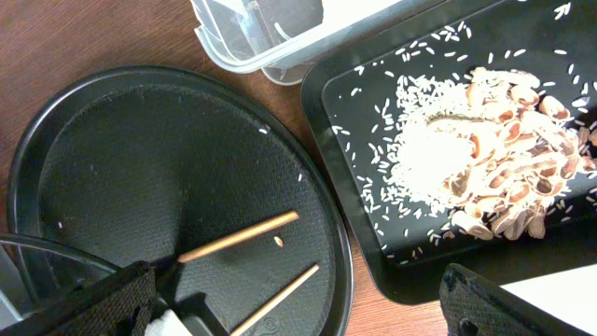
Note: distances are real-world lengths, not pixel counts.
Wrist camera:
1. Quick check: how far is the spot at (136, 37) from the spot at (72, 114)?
My estimate is 10.1 cm.
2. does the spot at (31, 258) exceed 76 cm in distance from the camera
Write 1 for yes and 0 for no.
0
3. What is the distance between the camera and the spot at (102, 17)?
The camera is 27.1 cm from the spot at (102, 17).
